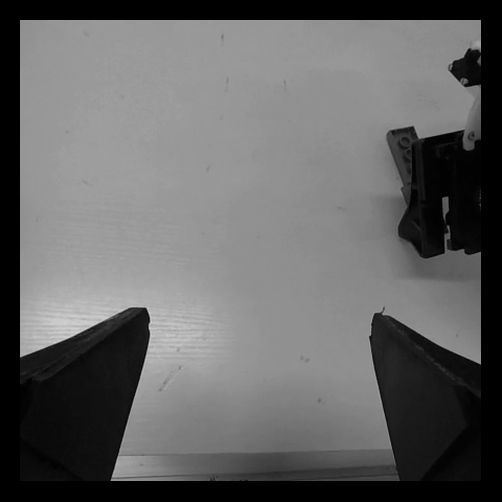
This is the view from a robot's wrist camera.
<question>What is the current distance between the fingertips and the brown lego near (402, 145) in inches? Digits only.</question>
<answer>14.5</answer>
